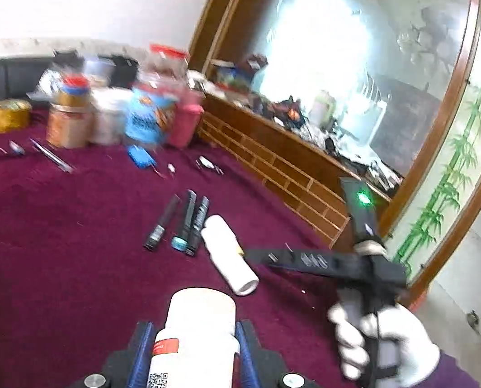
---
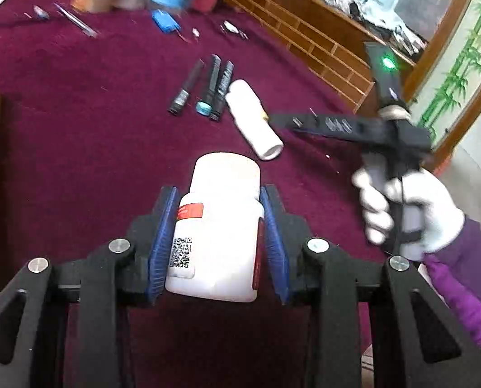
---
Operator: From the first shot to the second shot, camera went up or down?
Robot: down
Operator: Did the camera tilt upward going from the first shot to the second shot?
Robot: no
